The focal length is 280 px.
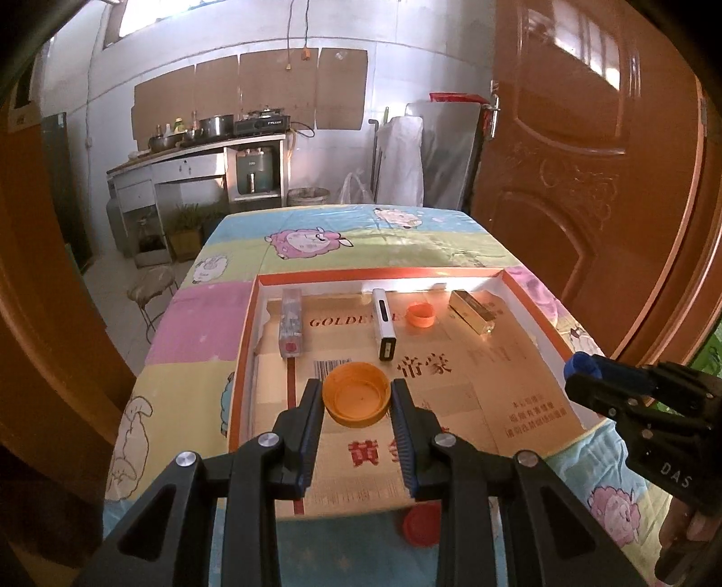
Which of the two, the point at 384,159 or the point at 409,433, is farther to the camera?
the point at 384,159

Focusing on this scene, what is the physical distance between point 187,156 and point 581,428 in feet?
5.924

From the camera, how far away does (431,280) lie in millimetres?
311

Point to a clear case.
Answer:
(290, 323)

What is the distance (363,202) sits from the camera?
1.240 metres

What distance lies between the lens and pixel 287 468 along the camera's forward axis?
0.230 feet

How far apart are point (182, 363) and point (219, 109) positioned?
204.0 cm

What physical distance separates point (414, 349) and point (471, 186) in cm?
112.3

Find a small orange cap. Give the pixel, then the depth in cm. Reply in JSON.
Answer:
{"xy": [420, 315], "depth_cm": 27.3}

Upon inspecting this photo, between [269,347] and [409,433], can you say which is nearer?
[409,433]

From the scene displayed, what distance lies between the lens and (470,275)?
313 millimetres

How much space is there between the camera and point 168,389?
0.193 m

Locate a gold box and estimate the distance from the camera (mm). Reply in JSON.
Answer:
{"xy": [472, 310], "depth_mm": 269}

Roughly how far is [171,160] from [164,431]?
1639mm

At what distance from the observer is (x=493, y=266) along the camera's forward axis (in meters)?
0.396

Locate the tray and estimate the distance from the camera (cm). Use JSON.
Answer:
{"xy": [244, 356], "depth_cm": 20.2}

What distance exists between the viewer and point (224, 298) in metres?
0.292

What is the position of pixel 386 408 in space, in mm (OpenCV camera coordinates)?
(12, 39, 110)

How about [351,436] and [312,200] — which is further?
[312,200]

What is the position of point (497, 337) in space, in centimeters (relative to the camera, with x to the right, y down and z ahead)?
(14.5, 2.3, 26.3)

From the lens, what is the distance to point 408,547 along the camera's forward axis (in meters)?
0.124

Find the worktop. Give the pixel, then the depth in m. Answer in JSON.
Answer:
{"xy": [193, 324], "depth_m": 0.255}
